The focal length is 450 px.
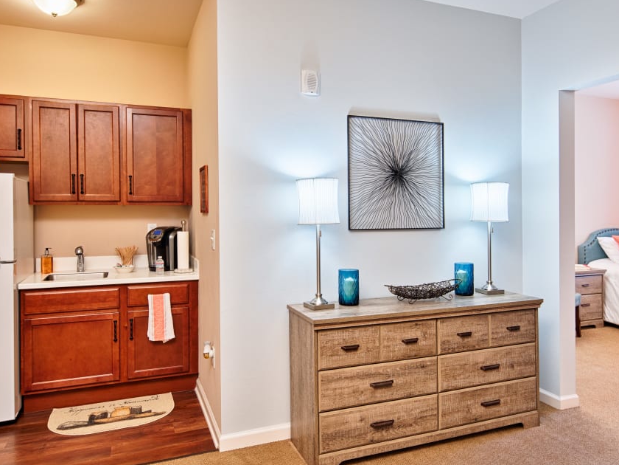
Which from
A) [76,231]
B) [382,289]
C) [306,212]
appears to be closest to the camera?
[306,212]

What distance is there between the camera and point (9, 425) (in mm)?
2731

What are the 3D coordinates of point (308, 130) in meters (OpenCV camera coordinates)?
(-0.01, -0.61, 2.66)

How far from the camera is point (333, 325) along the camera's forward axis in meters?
2.30

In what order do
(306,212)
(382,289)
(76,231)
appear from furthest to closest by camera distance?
(76,231) → (382,289) → (306,212)

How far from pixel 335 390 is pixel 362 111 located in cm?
166

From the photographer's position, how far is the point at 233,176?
248cm

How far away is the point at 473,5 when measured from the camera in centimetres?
308

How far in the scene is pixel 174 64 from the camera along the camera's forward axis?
12.3 ft

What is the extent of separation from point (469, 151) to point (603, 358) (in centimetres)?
246

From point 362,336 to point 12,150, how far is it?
2.73 meters

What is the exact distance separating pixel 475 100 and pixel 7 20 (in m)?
3.48

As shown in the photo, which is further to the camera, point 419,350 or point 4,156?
point 4,156

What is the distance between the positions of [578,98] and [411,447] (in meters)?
5.17

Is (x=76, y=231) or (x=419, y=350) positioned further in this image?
(x=76, y=231)

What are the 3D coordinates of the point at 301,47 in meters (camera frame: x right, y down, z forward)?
(-0.05, -1.10, 2.62)

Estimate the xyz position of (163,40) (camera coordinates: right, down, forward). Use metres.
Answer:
(-1.23, -1.61, 3.61)

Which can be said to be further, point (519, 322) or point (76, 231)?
point (76, 231)

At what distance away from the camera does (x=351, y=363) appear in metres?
2.36

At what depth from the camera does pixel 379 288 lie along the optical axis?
2.88m

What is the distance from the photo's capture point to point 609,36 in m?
2.78

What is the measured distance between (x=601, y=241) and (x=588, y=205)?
19.0 inches

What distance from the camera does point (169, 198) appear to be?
11.4ft
